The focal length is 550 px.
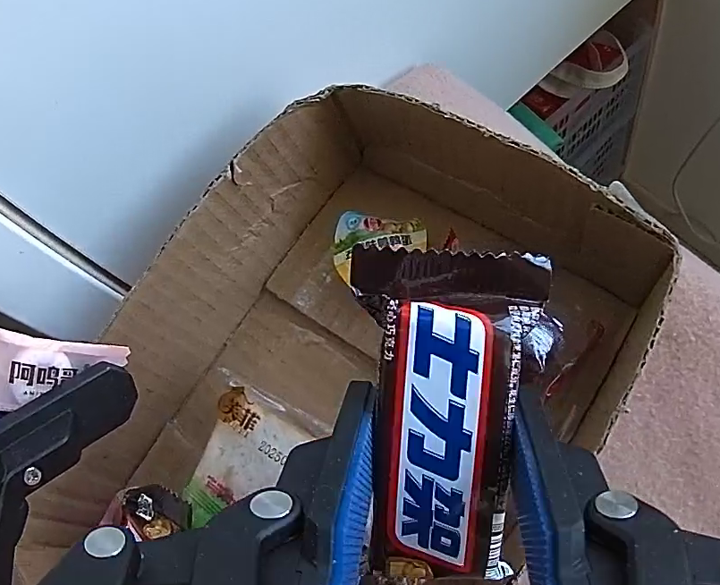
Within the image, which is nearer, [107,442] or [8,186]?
[8,186]

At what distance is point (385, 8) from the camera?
27.0 cm

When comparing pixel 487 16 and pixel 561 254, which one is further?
pixel 487 16

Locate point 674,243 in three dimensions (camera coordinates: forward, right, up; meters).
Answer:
(0.159, 0.102, 0.015)

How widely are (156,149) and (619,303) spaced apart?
0.713 ft

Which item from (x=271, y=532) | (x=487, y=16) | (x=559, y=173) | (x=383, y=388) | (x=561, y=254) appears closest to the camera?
(x=271, y=532)

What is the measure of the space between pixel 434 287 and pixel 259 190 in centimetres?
14.6

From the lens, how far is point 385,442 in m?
0.11

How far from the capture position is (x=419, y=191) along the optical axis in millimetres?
258

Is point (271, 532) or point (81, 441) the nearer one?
point (271, 532)

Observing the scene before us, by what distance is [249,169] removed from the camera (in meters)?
0.23

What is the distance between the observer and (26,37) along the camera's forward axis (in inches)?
6.25

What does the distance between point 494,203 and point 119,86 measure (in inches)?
6.58

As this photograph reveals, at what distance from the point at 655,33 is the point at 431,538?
70.3cm

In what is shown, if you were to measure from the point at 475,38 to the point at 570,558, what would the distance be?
345mm

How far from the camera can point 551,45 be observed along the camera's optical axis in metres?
0.40

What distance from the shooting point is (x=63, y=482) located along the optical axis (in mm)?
214

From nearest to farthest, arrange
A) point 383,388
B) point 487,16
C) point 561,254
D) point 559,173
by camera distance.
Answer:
point 383,388 → point 559,173 → point 561,254 → point 487,16

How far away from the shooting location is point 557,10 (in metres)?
0.38

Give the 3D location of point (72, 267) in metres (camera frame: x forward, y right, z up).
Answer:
(0.237, -0.138, 0.010)

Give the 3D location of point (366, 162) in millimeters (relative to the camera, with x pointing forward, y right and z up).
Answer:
(269, 2, 65)

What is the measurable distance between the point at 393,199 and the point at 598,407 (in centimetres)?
13.8

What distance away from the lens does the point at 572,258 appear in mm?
216
